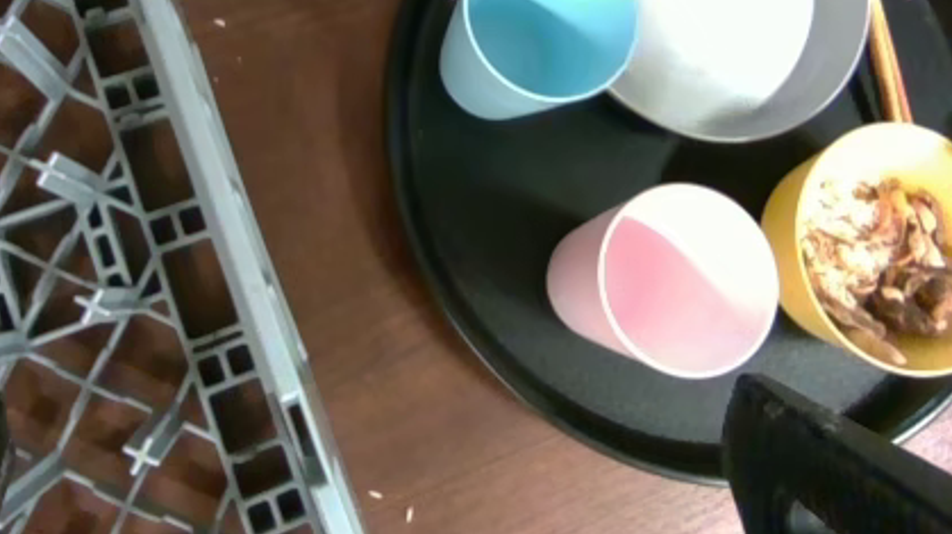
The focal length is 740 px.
1. So is the round tray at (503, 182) left of the fingers, or right of them?
right
2. The round yellow bowl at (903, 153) vs the light-blue cup, closer to tool tip?
light-blue cup
3. How far ahead along the tool axis is the round tray from the TCP? Use centimeters.
26.4
